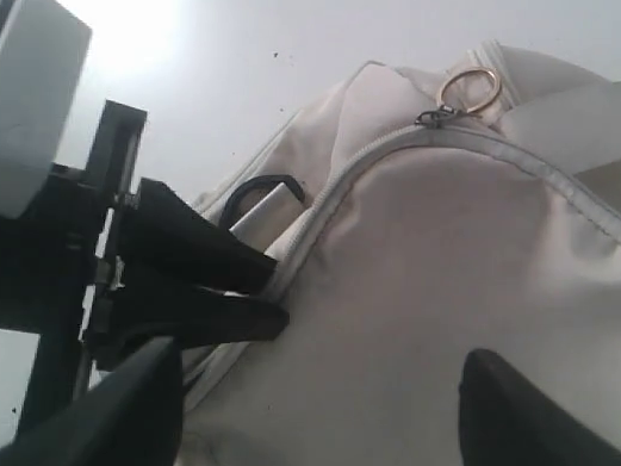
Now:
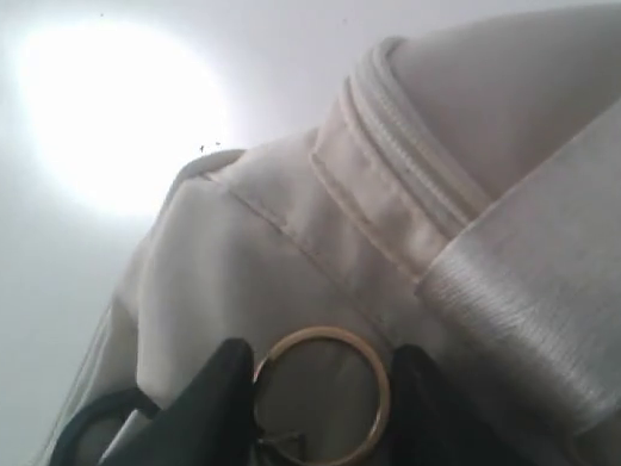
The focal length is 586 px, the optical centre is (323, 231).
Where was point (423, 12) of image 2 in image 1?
[466, 31]
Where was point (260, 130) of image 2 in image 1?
[326, 62]
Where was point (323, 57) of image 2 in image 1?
[389, 31]
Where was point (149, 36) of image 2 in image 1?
out of view
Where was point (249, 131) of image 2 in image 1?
[317, 60]
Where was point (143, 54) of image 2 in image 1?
out of view
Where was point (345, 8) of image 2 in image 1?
[414, 5]
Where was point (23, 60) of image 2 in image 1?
out of view
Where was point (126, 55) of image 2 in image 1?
out of view
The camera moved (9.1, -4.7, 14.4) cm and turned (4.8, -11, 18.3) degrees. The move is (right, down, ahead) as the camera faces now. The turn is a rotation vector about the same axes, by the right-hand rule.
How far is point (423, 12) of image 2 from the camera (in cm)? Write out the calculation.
Same point in image 1: (466, 31)
Lens distortion: small
With the camera's turn undone = (466, 31) rotated by (-4.8, 11, -18.3) degrees = (518, 21)
Disparity in x = 518 − 423 = 95 px
Pixels from centre = 518 − 323 = 195 px
Depth = (focal length × move right − pixels from centre × move ahead) / disparity = (586 × 9.1 − 195 × 14.4) / 95 = (5332.6 − 2808) / 95 = 2524.6 / 95 = 26.6 cm
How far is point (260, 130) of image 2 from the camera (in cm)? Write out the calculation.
Same point in image 1: (326, 62)
Lens distortion: small
With the camera's turn undone = (326, 62) rotated by (-4.8, 11, -18.3) degrees = (391, 102)
Disparity in x = 391 − 260 = 131 px
Pixels from centre = 391 − 323 = 68 px
Depth = (focal length × move right − pixels from centre × move ahead) / disparity = (586 × 9.1 − 68 × 14.4) / 131 = (5332.6 − 979.2) / 131 = 4353.4 / 131 = 33.2 cm
